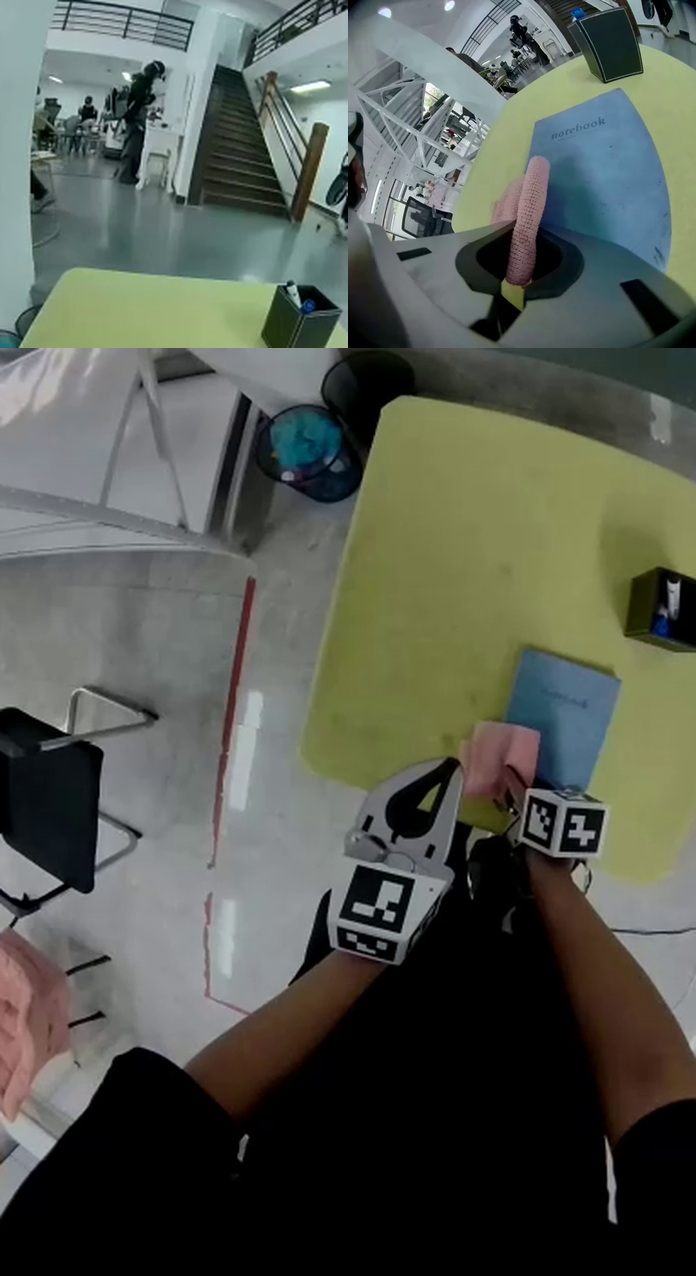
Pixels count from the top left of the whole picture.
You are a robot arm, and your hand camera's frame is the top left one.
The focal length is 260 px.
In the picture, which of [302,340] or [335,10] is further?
[335,10]

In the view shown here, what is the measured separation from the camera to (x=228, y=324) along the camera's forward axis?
0.41 metres

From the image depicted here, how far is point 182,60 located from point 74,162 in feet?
10.62

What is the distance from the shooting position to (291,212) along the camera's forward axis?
2.88 m

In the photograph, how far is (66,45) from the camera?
5692mm

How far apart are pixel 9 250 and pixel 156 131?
2.37m

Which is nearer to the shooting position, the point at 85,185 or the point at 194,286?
the point at 194,286

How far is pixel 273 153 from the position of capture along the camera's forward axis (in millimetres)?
3928

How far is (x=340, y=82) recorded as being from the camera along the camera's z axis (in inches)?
154.49

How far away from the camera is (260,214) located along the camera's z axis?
2799mm

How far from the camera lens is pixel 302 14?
414.6 cm

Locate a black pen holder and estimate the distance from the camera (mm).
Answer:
[299, 323], 298 mm

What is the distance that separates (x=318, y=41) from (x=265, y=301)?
12.252 ft

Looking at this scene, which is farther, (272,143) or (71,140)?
(71,140)

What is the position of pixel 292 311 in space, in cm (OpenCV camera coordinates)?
(17.4, 20.5, 32.0)

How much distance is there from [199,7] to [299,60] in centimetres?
302.2

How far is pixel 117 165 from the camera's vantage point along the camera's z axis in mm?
4331

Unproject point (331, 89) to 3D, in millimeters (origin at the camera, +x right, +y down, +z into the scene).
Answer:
(2716, -1682, 4130)
